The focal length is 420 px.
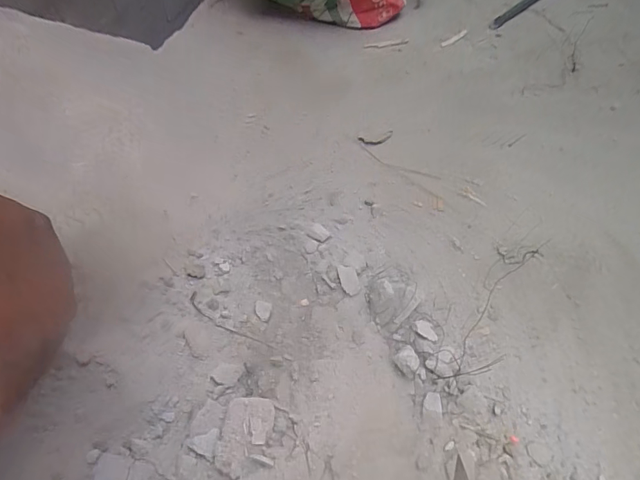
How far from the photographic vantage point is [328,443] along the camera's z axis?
429mm

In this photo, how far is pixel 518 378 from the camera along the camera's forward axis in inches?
20.71

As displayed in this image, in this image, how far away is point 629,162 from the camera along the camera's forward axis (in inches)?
28.71

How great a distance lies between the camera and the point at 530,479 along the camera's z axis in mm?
461

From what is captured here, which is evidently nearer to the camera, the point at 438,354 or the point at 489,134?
the point at 438,354

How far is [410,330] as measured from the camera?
1.754 ft

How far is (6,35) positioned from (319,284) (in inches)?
39.84

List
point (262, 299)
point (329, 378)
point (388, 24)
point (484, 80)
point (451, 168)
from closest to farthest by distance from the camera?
1. point (329, 378)
2. point (262, 299)
3. point (451, 168)
4. point (484, 80)
5. point (388, 24)

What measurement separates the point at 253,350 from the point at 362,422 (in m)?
0.159

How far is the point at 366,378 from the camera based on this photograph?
0.472m

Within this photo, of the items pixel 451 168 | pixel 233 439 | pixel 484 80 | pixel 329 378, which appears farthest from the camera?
pixel 484 80

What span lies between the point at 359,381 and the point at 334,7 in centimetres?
82.2

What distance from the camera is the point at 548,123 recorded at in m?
0.777

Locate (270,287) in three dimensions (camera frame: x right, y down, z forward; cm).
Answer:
(-6.8, 6.5, 57.5)

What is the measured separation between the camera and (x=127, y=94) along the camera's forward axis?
0.837 meters

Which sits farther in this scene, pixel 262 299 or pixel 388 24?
pixel 388 24

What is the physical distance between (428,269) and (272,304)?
0.227 meters

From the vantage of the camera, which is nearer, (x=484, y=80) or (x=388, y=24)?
(x=484, y=80)

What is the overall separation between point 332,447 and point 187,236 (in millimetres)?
373

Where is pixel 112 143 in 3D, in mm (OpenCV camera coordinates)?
(-375, -175, 757)

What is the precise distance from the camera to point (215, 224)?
25.09 inches

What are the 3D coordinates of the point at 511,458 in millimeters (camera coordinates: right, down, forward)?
(214, 244, 471)

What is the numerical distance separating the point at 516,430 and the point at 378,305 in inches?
8.39
